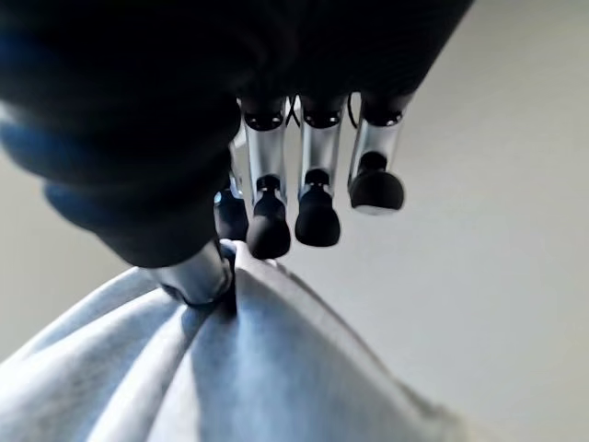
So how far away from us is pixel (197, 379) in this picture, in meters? 0.076 m
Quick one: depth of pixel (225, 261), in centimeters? 9.8 cm
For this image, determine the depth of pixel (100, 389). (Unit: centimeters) 7.5 cm
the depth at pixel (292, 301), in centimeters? 9.7 cm
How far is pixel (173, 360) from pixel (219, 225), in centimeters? 7.3 cm
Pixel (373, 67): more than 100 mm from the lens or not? no
